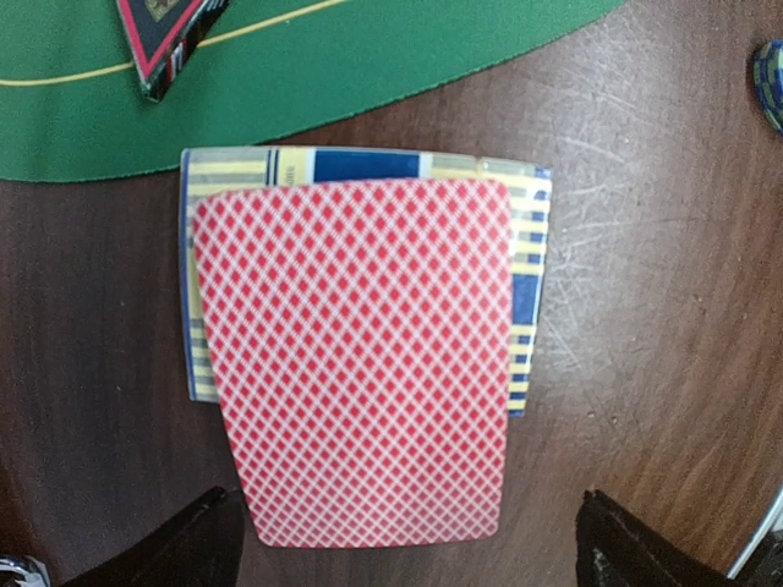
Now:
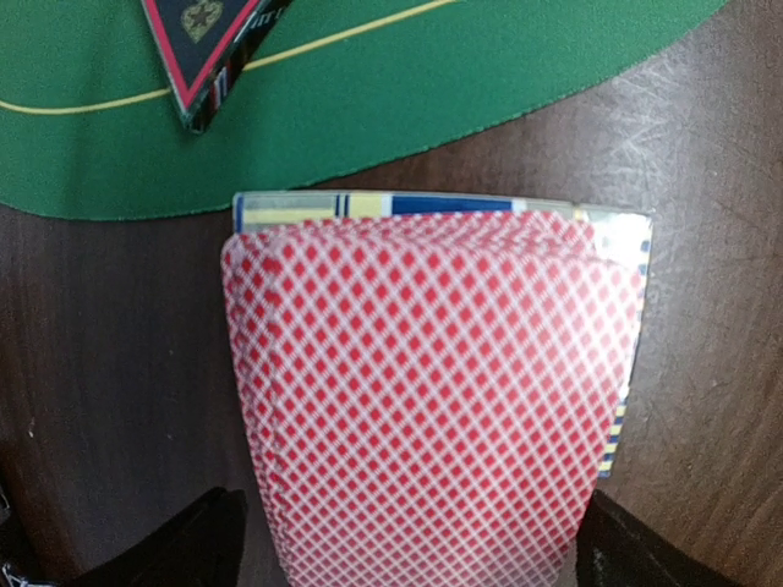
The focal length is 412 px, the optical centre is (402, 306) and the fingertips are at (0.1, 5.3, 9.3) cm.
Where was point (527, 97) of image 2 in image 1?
[445, 70]
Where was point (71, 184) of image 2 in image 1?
[36, 149]
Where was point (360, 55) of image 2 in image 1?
[298, 34]
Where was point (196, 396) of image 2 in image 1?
[144, 346]
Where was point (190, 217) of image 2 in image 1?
[144, 176]
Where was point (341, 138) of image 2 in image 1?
[278, 106]
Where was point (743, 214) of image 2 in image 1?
[655, 178]
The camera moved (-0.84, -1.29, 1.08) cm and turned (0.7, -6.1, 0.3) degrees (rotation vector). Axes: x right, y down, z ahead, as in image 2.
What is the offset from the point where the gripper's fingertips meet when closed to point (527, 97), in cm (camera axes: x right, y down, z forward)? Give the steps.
Same point in image 1: (445, 70)
Lens distortion: too large to triangulate
Depth by eye ~ 8.8 cm
Right of the camera ~ 3.1 cm
Down from the camera ~ -5.1 cm
Offset = (right, down, depth) - fingertips = (3.1, -5.1, 8.8) - (0.1, 5.3, 9.3) = (3.0, -10.4, -0.5) cm
Between the fingers? no
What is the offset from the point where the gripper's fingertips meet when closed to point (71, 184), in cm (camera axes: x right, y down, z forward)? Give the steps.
Same point in image 1: (36, 149)
Lens distortion: too large to triangulate
Depth by eye ~ 10.0 cm
Right of the camera ~ -10.7 cm
Down from the camera ~ -4.0 cm
Offset = (right, down, depth) - fingertips = (-10.7, -4.0, 10.0) - (0.1, 5.3, 9.3) = (-10.8, -9.3, 0.7) cm
Between the fingers? no
